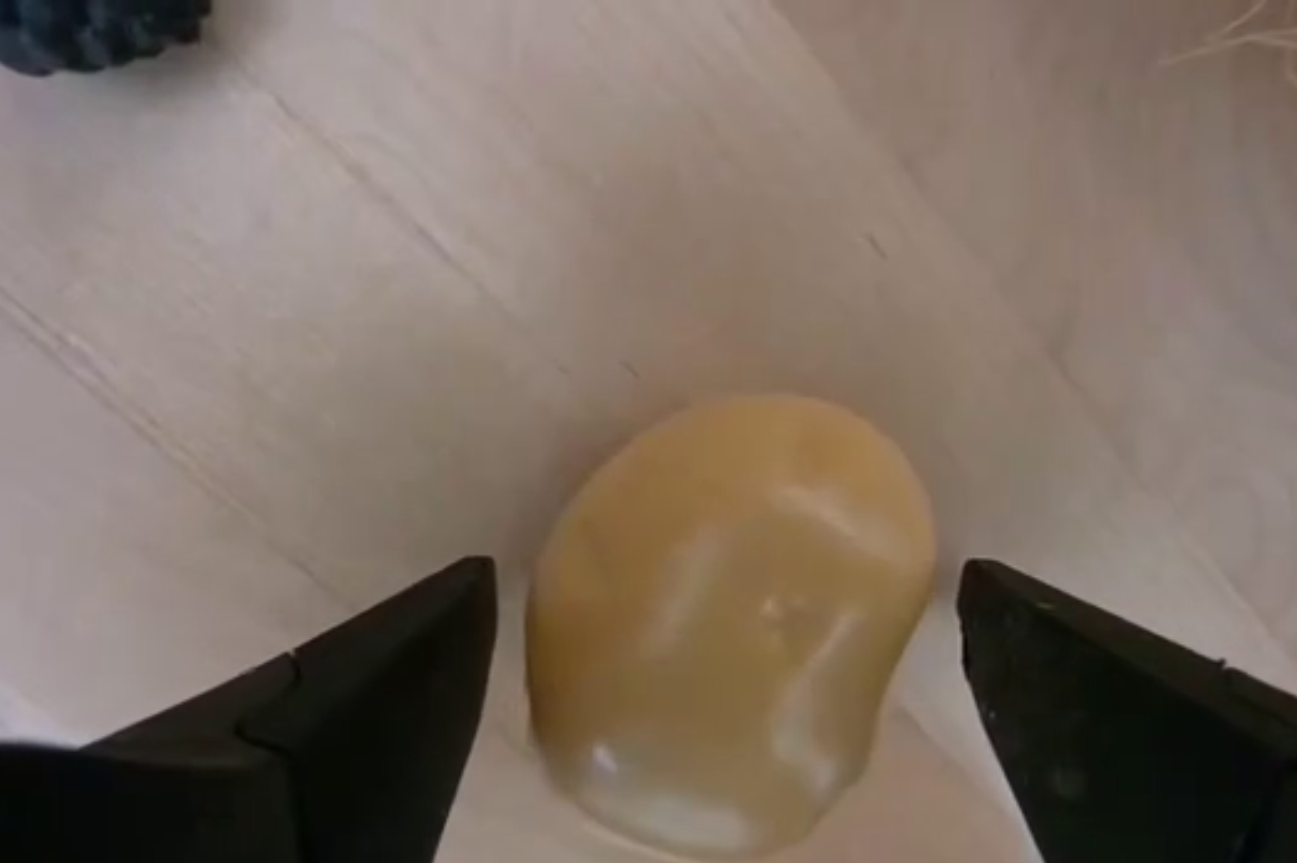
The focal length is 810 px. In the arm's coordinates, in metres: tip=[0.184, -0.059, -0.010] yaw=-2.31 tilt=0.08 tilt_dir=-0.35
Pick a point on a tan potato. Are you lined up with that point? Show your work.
Tan potato: at (732, 591)
Going straight down, the gripper lands at: (733, 594)
Gap right in the picture ≈ -0.002 m
Gap up in the picture ≈ 0.011 m
Picture right, in the arm's axes = (cos(yaw), sin(yaw)) = (cos(-2.31), sin(-2.31)) = (-0.674, -0.739)
Picture up, in the arm's axes = (-sin(yaw), cos(yaw)) = (0.739, -0.674)
Move = gap right * picture right + gap up * picture up = -0.002 * (-0.674, -0.739) + 0.011 * (0.739, -0.674) = (0.009, -0.006) m
Target = tip + move = (0.184, -0.059) + (0.009, -0.006) = (0.193, -0.065) m
Distance to move = sqrt(0.009^2 + (-0.006)^2) = 0.011 m
Lined up (within 0.02 m)? 0.011 < 0.02, so yes
